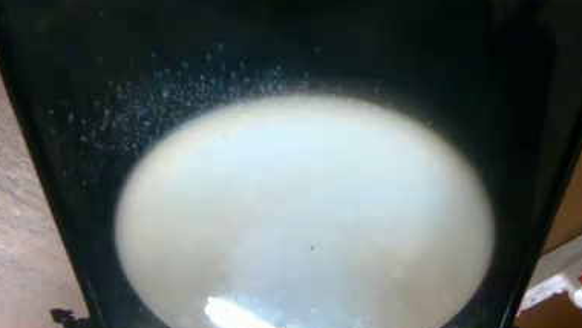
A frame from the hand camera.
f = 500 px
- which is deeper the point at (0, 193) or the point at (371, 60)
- The point at (0, 193)
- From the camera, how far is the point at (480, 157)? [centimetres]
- 6.8 cm
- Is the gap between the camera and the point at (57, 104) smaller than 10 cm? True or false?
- True
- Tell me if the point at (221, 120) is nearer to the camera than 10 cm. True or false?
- True
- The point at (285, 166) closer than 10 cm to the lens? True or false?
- True
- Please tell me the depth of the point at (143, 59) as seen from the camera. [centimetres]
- 6.3 cm
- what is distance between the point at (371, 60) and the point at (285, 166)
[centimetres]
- 1.9 cm
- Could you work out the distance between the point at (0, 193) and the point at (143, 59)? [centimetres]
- 23.3 cm
